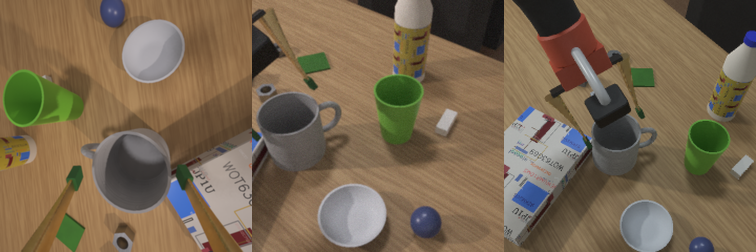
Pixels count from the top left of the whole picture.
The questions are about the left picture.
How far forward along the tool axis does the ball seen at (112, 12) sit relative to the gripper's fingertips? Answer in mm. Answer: 140 millimetres in the pointing direction.
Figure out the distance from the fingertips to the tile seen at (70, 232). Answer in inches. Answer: 9.4 inches from the fingertips.
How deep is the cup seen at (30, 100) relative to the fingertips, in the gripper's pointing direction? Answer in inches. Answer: About 3.9 inches along the axis.
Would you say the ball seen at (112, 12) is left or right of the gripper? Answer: Going by the photo, left.
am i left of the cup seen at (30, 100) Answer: Nope
